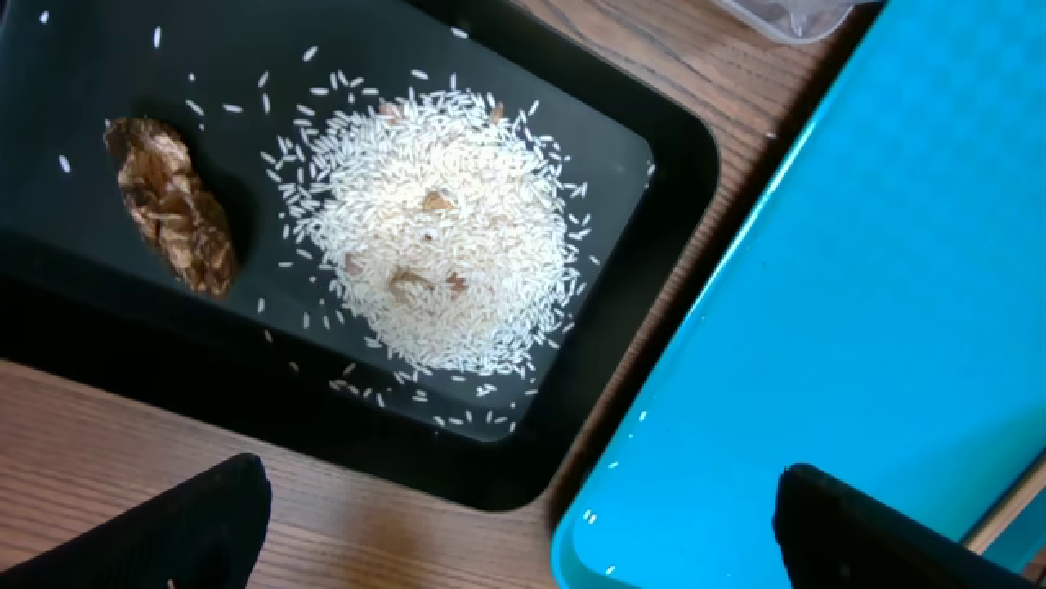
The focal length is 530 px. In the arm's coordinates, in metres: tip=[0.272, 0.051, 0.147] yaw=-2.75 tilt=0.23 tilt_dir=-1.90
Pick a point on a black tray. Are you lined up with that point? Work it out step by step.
Black tray: pixel (107, 324)
Going straight down, the gripper lands at: (471, 281)
Offset right in the picture ≈ -0.151 m
Offset up in the picture ≈ -0.014 m
Picture right, in the arm's axes = (cos(yaw), sin(yaw)) = (cos(-2.75), sin(-2.75)) = (-0.924, -0.382)
Picture up, in the arm's axes = (-sin(yaw), cos(yaw)) = (0.382, -0.924)
Move = offset right × picture right + offset up × picture up = -0.151 × (-0.924, -0.382) + (-0.014) × (0.382, -0.924) = (0.134, 0.071) m
Goal = tip + move = (0.272, 0.051) + (0.134, 0.071) = (0.406, 0.122) m
Distance to move = √(0.134² + 0.071²) = 0.152 m
Lined up (within 0.02 m)? 0.152 ≥ 0.02, so no
